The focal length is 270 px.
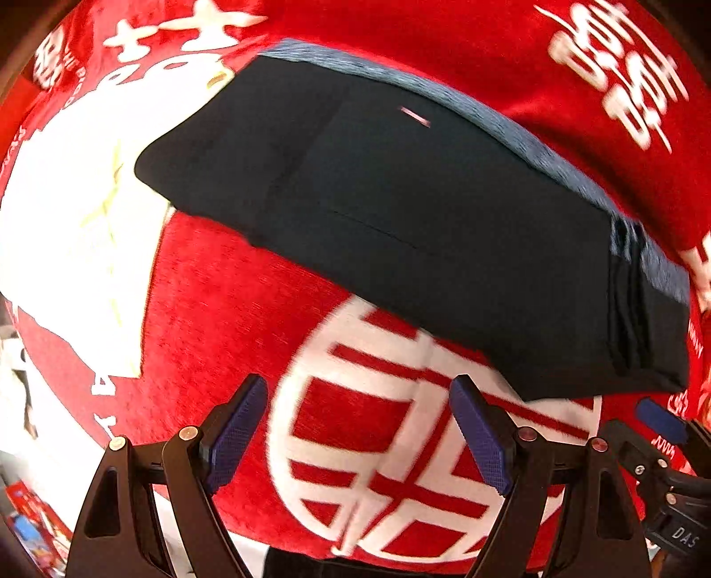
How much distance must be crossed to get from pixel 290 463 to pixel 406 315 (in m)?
0.12

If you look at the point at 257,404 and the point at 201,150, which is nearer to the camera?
the point at 257,404

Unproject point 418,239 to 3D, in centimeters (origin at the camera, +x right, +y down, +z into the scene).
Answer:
(4.0, -4.2, 17.5)

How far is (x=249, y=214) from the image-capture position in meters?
0.17

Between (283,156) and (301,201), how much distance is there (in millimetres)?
41

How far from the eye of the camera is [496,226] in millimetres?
182

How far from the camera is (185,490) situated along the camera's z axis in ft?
0.14

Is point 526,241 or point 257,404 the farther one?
point 526,241

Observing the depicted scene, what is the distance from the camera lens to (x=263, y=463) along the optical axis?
0.496 feet

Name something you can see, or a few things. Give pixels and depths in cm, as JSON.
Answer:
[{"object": "grey-blue waistband", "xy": [445, 96], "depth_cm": 18.4}, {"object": "red plush cloth", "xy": [213, 320], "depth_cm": 16.2}, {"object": "dark navy pants", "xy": [400, 214], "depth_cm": 17.5}]

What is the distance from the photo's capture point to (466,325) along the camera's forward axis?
17.3 cm

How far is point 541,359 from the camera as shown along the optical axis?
17.3 centimetres

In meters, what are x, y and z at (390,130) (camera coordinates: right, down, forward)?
(0.025, -0.135, 0.182)

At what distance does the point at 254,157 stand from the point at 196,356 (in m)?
0.15

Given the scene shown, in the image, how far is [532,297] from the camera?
17.7cm

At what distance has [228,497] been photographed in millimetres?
146

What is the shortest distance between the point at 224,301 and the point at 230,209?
63 mm
